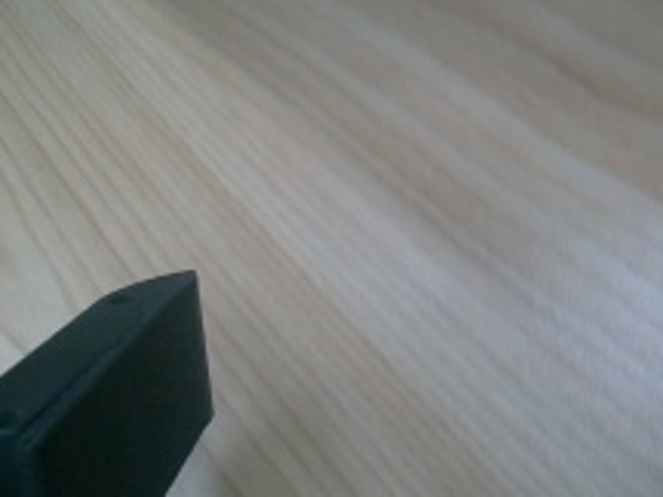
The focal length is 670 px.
> Guess how far the surface at column 290, row 314 is from the lens. In cm, please. A rough figure will do. Spell it out.
Thirteen centimetres
> I'd like the distance from the camera to the surface at column 112, row 191. In cm, please. A rough figure will do. Spell it out.
Fifteen centimetres
> Which is the more faraway one, the surface at column 633, row 90 or the surface at column 317, row 464?
The surface at column 633, row 90
